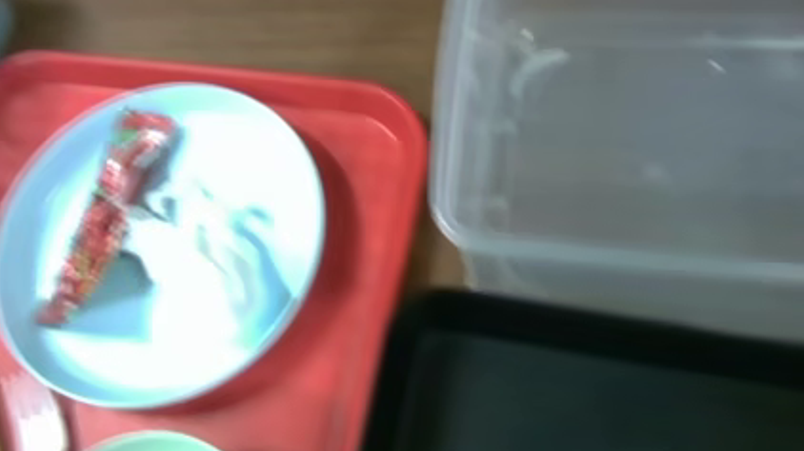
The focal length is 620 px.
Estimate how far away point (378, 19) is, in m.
0.379
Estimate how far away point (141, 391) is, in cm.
30.9
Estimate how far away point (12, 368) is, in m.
0.332
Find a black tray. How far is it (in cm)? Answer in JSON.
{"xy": [576, 431], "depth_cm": 28.7}
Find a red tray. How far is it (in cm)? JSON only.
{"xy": [284, 415], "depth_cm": 30.7}
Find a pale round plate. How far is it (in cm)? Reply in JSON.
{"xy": [157, 339], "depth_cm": 32.2}
